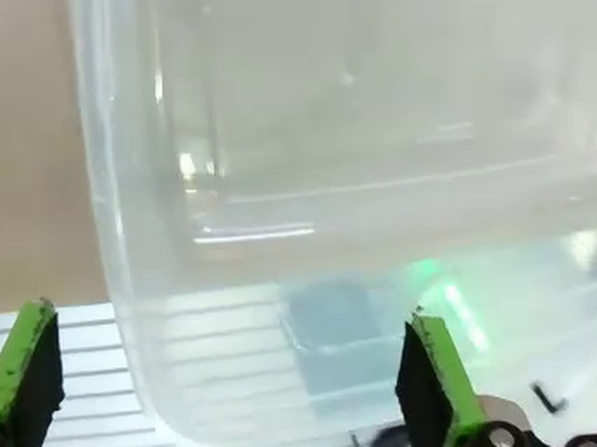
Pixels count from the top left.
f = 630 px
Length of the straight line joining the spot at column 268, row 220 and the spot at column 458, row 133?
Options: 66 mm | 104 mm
104 mm
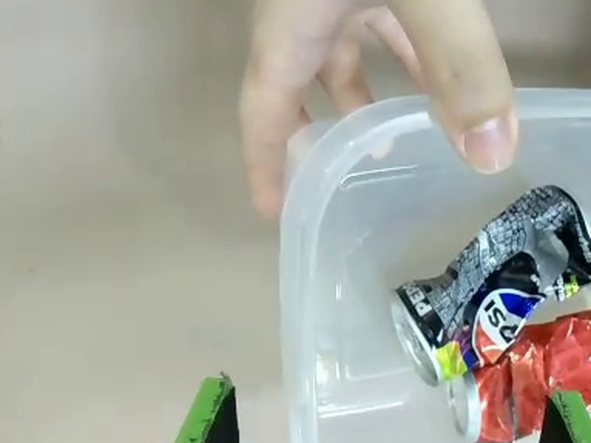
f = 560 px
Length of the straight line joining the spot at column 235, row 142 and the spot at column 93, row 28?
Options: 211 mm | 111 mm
111 mm
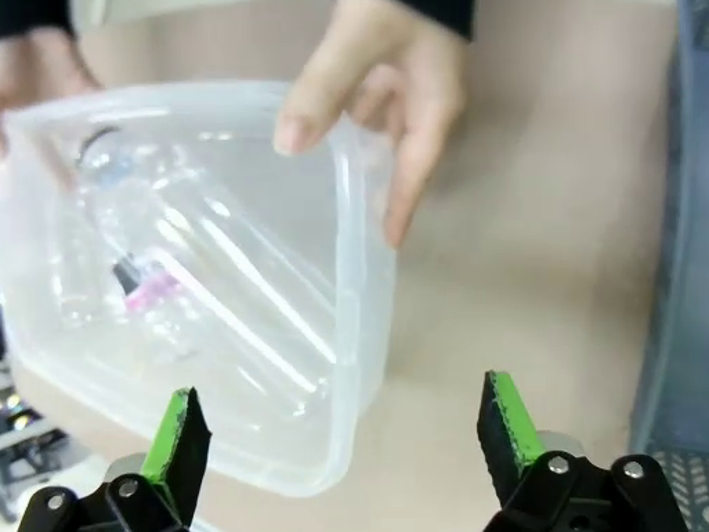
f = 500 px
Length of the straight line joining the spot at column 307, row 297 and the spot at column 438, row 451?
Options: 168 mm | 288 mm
168 mm
